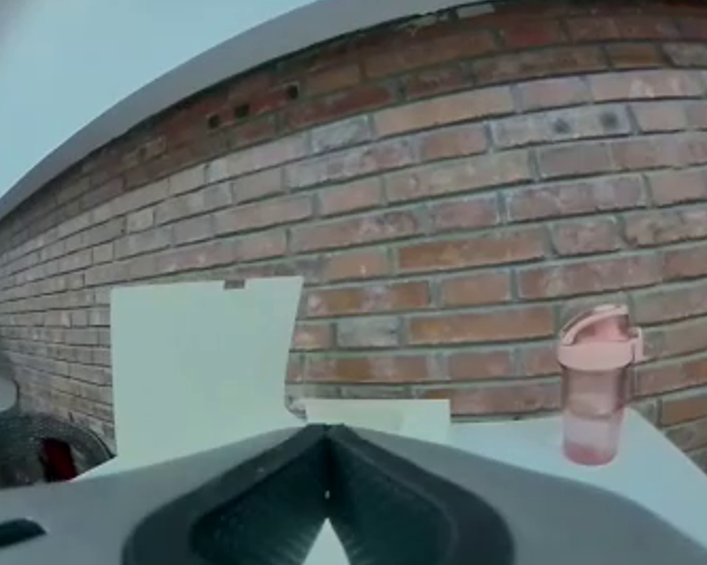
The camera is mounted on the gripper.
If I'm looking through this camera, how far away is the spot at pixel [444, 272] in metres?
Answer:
approximately 0.495 m
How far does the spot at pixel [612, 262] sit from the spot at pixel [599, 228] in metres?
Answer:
approximately 0.055 m
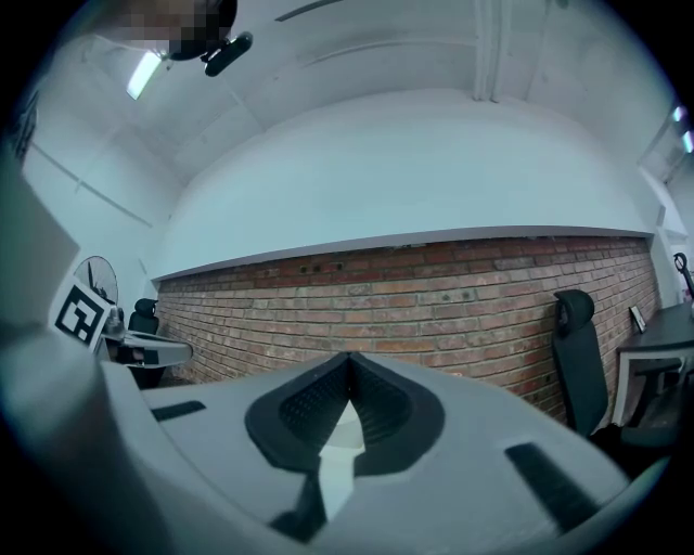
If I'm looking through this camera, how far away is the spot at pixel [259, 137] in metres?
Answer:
approximately 1.398 m
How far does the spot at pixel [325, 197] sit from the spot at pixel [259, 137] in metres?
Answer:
approximately 1.616 m
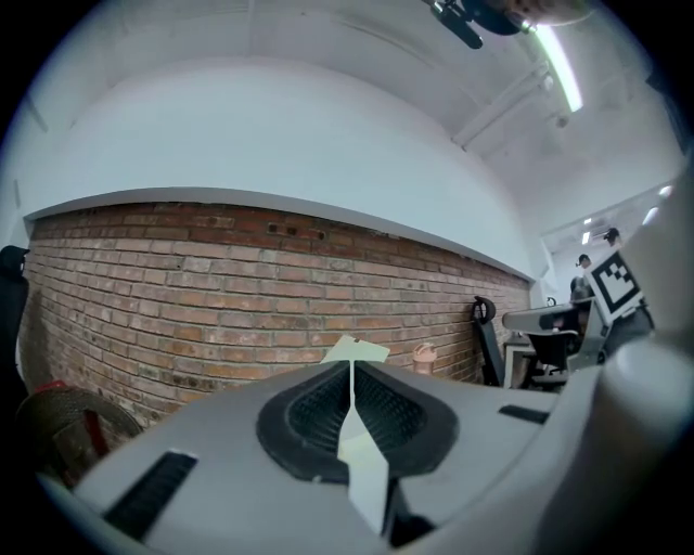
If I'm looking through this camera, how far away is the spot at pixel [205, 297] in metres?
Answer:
approximately 0.450 m
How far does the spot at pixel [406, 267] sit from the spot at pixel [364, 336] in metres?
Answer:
approximately 0.397 m
